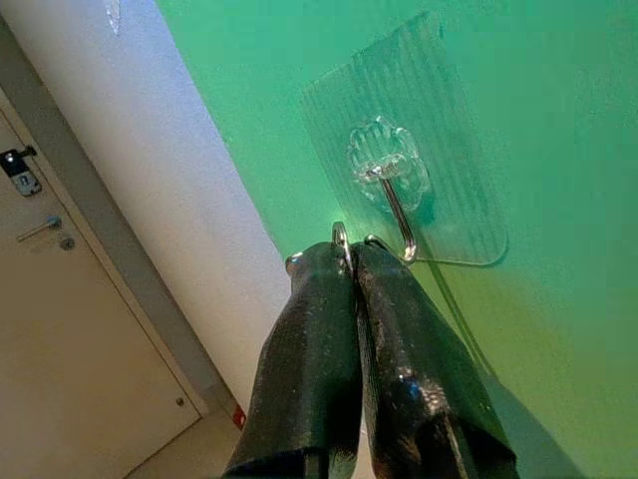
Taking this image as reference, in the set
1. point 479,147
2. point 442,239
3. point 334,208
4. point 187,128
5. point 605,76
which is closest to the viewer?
point 605,76

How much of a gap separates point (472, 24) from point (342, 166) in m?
0.055

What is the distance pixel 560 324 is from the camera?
84 millimetres

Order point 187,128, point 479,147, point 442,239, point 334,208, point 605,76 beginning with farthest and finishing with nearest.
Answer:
point 187,128 > point 334,208 > point 442,239 > point 479,147 > point 605,76

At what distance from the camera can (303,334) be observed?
0.065 metres

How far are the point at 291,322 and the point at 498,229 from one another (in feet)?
0.157

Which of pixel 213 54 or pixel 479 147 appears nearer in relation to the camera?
pixel 479 147

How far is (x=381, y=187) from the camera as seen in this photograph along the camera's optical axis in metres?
0.107

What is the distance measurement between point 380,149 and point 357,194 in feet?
0.066

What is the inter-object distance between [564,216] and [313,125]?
7.0 cm

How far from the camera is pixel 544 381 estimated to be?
9.6 centimetres

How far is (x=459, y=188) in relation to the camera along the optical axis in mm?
87

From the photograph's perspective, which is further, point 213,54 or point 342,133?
point 213,54

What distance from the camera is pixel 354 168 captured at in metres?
0.112

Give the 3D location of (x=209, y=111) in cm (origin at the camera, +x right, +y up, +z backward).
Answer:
(-4.9, 5.5, -18.1)

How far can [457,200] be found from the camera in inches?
3.51

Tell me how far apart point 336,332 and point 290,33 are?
0.079m

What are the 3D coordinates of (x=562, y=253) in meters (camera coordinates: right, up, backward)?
(0.046, -0.004, -0.076)

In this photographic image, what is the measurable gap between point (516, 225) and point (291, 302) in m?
0.047

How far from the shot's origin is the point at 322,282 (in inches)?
3.11

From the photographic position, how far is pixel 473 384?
64mm

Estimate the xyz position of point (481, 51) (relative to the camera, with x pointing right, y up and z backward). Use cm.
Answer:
(2.7, 3.1, -6.8)

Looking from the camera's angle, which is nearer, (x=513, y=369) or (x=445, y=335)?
(x=445, y=335)
